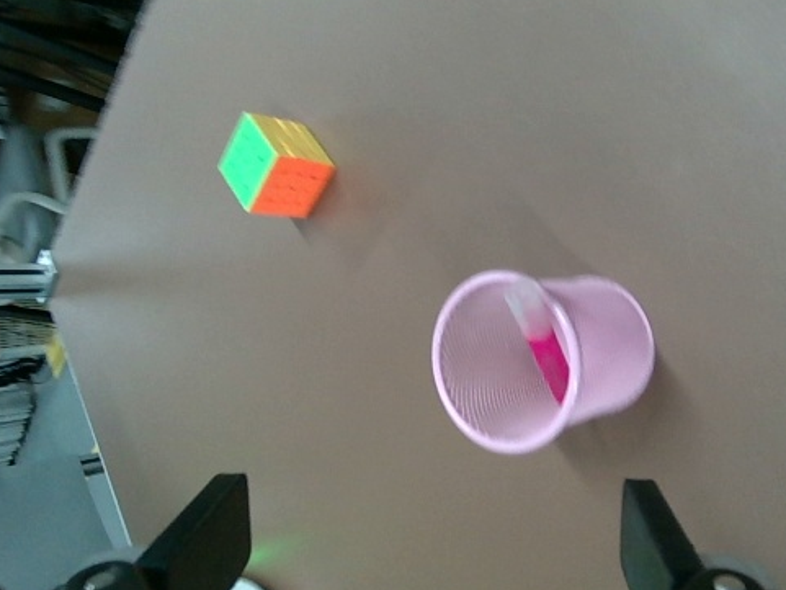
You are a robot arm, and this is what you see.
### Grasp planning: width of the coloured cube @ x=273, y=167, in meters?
Approximately 0.086 m.

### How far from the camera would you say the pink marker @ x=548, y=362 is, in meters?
0.342 m from the camera.

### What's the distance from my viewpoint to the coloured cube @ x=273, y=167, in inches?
It's about 19.6 in away.

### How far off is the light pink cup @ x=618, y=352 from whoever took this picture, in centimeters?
Around 33.3 cm.

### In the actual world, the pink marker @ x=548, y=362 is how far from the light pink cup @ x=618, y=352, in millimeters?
My estimate is 37 mm.

